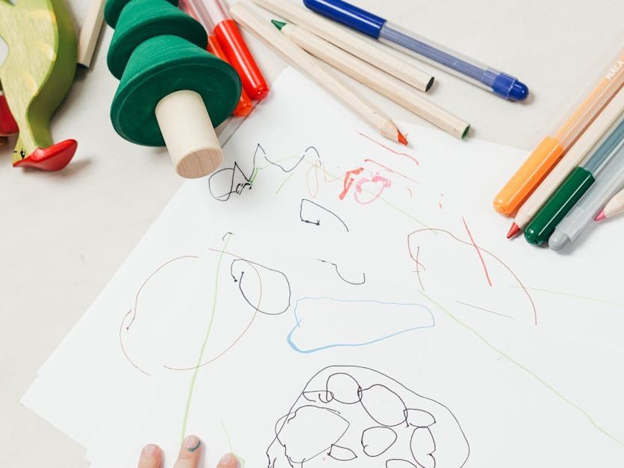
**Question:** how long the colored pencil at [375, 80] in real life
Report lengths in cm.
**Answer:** around 15 centimetres

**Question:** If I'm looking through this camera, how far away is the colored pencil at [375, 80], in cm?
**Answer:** Somewhere near 73 centimetres.

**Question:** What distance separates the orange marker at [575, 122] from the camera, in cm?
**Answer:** 70 centimetres.

